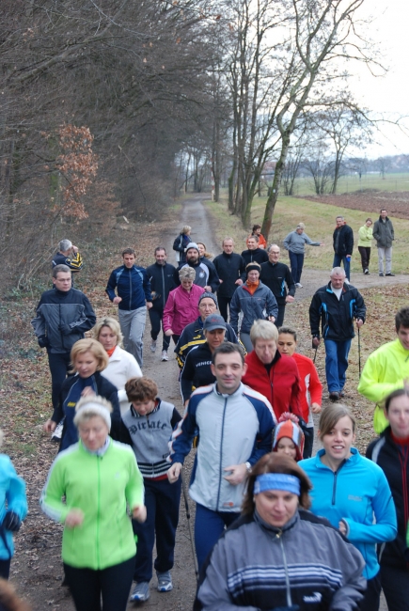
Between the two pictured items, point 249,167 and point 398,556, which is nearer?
point 398,556

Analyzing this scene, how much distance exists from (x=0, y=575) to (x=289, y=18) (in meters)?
28.8

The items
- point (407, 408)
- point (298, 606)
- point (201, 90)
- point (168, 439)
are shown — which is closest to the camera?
point (298, 606)

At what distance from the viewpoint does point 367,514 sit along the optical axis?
375cm

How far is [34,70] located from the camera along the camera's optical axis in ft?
51.1

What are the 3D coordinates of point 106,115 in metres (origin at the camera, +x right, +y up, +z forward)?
(-3.87, 7.53, 25.33)

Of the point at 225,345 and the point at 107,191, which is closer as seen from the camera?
the point at 225,345

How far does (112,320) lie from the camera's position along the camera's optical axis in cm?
659

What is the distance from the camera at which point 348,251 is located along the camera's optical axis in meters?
19.5

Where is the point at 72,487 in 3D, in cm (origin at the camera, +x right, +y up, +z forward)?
(-81, -112, 394)

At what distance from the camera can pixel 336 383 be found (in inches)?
395

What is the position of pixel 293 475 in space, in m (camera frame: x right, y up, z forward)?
(0.42, -0.79, 2.99)

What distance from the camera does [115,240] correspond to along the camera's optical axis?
31406 millimetres

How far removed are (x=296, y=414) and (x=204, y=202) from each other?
7004 centimetres

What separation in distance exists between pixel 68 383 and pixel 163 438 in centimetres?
106

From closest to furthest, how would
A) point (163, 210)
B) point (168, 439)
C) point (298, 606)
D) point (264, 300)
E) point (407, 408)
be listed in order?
point (298, 606), point (407, 408), point (168, 439), point (264, 300), point (163, 210)

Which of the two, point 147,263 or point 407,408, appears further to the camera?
point 147,263

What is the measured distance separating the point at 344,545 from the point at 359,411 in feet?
23.3

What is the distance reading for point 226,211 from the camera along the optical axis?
55.3 meters

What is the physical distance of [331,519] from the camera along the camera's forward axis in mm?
3756

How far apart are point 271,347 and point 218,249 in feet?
80.4

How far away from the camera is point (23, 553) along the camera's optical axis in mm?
5898

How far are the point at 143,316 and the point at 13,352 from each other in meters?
3.14
